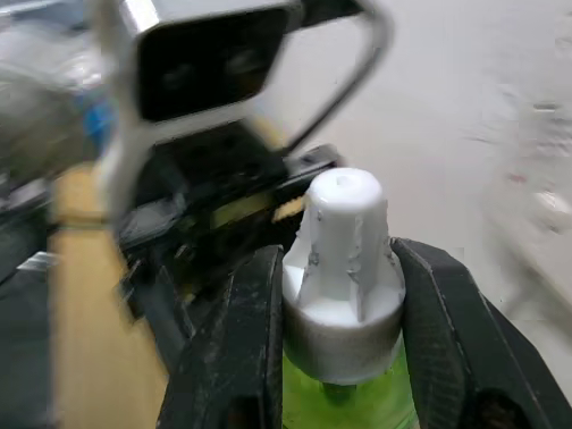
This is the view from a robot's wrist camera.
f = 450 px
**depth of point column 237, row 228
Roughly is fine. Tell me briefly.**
The distance from the camera to point column 237, row 228 is 15 centimetres.

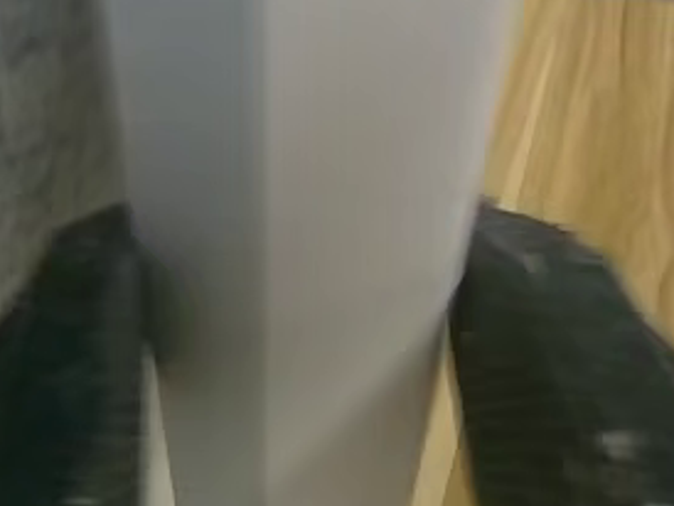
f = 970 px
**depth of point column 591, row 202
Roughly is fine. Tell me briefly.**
The distance from the camera to point column 591, row 202 is 47 centimetres.

